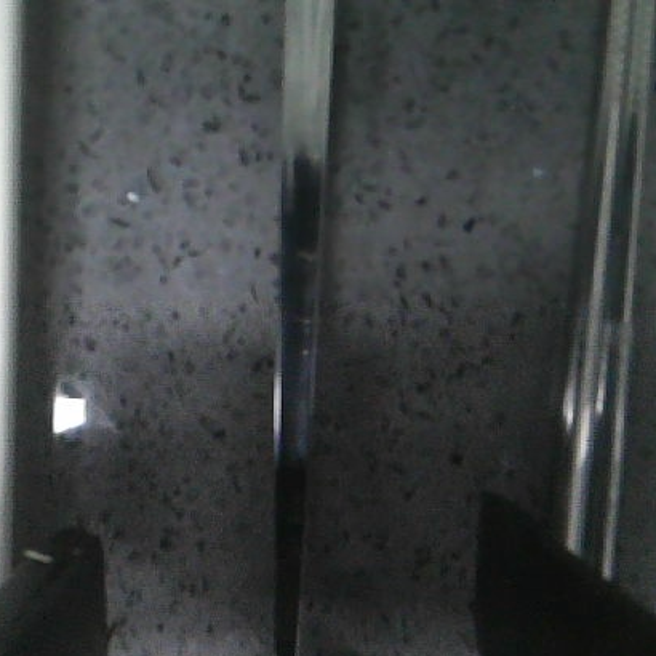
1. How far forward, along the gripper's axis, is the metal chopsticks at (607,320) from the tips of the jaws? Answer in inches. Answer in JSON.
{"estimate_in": 1.5}
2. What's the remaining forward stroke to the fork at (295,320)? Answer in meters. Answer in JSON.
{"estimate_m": 0.035}
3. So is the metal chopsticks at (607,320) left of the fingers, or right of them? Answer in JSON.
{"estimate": "right"}
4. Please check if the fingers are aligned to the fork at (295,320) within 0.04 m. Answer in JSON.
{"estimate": true}
